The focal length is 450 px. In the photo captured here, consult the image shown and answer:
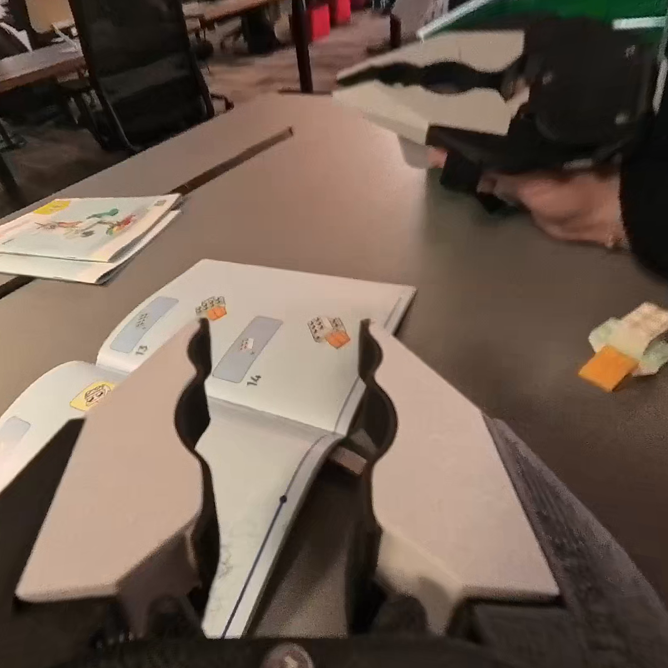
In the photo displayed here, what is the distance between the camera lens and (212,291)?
315 mm

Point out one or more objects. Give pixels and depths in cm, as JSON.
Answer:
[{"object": "grey table", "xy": [623, 499], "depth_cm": 18.3}, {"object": "open instruction booklet", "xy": [260, 354], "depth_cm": 25.8}, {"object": "small lego assembly", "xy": [629, 342], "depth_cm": 22.5}]

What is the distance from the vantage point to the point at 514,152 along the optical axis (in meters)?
0.256

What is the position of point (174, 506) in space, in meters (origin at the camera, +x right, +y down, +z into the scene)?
(-0.027, 0.029, 0.069)

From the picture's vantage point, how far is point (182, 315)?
0.953 feet

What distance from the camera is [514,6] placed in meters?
0.520

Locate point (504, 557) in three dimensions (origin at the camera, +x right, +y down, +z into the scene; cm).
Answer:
(2.5, 3.4, 6.7)

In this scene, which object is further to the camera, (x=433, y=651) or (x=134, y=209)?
(x=134, y=209)

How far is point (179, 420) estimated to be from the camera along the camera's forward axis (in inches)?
3.49

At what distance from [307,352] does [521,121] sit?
16.6 cm

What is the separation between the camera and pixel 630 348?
0.738 feet

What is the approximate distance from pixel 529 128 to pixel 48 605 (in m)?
0.282

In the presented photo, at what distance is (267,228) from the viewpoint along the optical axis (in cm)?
39.1

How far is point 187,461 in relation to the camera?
0.257 ft

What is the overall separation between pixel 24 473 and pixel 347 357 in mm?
189

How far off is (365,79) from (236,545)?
263 mm
